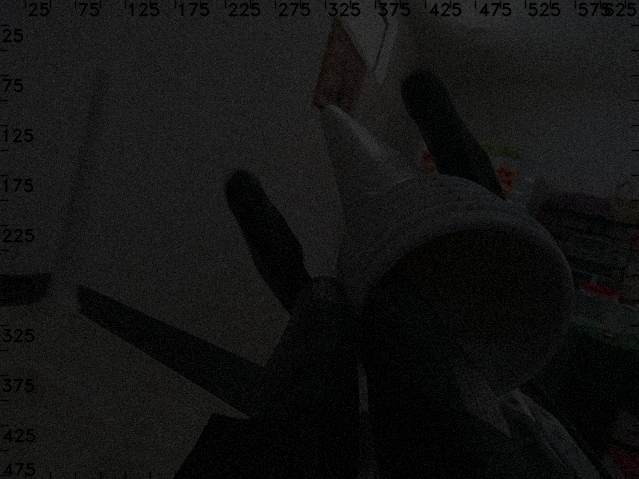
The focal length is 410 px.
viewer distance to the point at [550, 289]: 8.6 cm
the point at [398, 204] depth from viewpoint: 8.8 cm
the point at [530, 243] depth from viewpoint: 8.7 cm
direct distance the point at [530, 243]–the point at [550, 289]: 1.0 cm
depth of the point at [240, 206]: 16.5 cm
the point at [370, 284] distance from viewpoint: 7.9 cm
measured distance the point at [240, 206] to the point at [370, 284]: 9.9 cm
